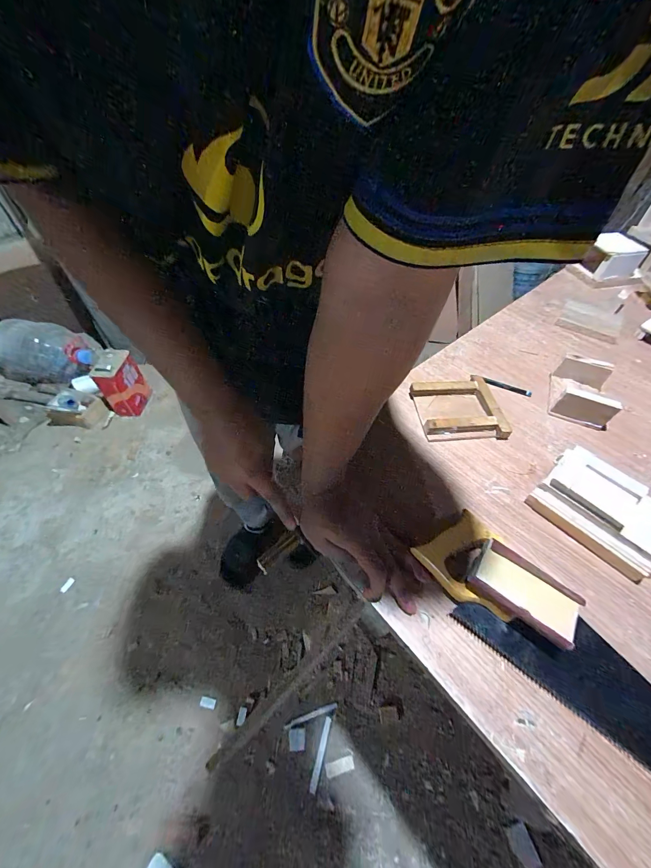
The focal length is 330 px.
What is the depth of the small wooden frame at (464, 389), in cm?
53.8
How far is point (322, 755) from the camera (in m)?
0.830
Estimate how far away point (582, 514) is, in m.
0.390
